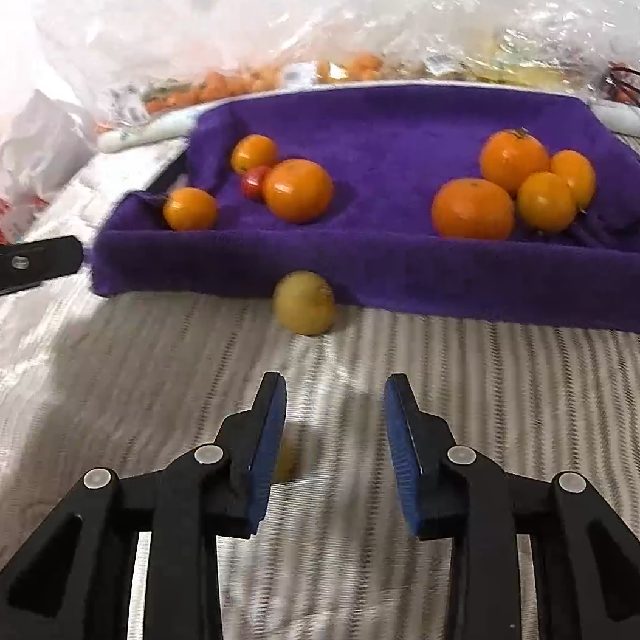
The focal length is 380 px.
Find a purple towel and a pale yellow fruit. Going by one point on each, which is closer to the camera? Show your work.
Purple towel: pixel (623, 268), depth ≈ 12.6 cm
Pale yellow fruit: pixel (302, 296), depth ≈ 16.3 cm
Comparison: 12.6 < 16.3
Closer: purple towel
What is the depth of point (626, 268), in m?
0.125
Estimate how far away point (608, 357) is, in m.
0.136
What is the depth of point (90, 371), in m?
0.181
